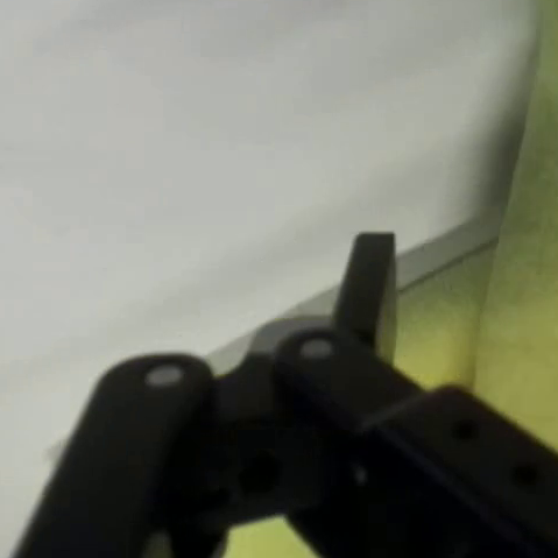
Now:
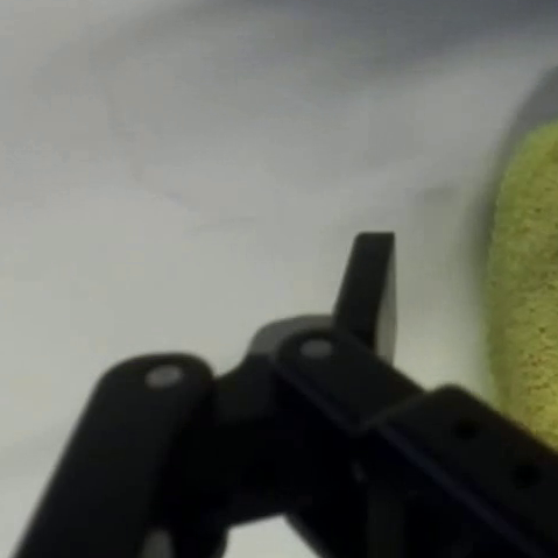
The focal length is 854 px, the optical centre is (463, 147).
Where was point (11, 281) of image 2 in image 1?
out of view
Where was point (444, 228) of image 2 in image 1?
out of view
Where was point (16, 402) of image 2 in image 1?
[126, 37]
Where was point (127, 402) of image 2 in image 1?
on the gripper
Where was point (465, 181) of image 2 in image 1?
out of view
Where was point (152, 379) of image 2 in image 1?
on the gripper
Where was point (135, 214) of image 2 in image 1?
out of view
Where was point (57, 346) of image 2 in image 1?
out of view
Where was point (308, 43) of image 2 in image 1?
out of view
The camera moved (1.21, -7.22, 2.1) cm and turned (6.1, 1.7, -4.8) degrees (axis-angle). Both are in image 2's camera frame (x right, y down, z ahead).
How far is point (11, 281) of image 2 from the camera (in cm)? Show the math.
Same point in image 1: out of view, so can't triangulate
Estimated depth ~ 19.2 cm
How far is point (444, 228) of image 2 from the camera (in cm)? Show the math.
Same point in image 1: out of view, so can't triangulate
Estimated depth ~ 19.3 cm
